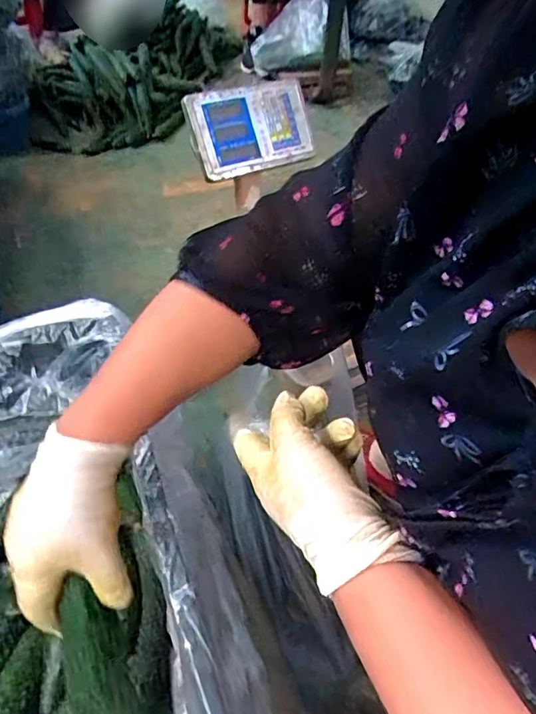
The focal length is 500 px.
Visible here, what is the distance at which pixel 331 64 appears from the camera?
6.824 ft

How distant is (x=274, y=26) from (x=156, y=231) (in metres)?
1.25

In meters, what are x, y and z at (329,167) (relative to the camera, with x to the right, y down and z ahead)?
(0.040, -0.123, 0.328)

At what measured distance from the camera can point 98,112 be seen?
1.99 meters

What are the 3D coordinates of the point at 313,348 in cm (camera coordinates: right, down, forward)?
(3.6, -0.7, 39.6)

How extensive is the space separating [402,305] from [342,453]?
0.13 metres

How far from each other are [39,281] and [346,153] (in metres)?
1.30

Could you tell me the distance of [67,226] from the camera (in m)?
1.40

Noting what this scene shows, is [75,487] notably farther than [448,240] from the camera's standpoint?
Yes

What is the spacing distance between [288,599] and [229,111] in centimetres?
83.4

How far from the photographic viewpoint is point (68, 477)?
0.33 m

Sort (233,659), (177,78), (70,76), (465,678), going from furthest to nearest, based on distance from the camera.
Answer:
(177,78), (70,76), (233,659), (465,678)

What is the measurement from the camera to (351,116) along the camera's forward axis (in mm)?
2287

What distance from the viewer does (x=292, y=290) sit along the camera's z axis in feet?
1.12

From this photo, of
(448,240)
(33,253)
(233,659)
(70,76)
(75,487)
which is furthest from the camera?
(70,76)

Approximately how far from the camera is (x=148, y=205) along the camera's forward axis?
1.55 metres

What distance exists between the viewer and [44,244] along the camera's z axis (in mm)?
1382

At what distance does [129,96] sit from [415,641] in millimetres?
2174

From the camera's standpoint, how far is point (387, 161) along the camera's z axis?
28.2 centimetres

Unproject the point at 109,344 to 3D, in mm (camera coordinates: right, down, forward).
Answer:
(-157, -12, 500)

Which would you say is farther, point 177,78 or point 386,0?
point 177,78

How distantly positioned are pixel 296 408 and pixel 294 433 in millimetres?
24
